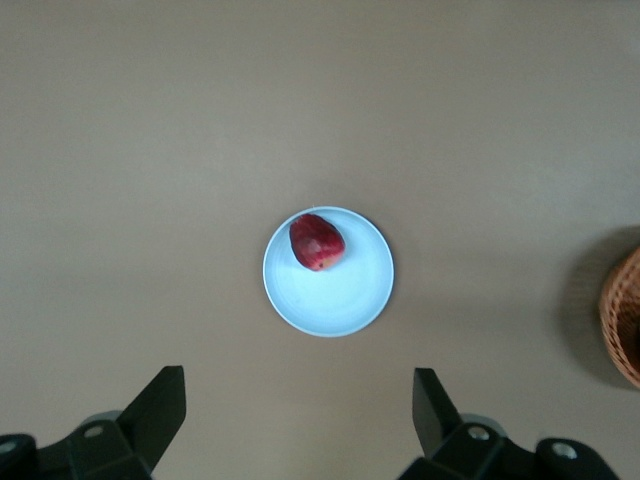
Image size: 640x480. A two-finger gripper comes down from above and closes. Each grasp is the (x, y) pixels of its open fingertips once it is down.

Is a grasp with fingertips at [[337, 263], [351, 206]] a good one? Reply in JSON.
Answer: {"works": false, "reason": "slips"}

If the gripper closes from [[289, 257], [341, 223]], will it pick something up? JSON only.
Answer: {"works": true}

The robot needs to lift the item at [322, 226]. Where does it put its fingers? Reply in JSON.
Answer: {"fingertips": [[291, 257], [344, 228]]}

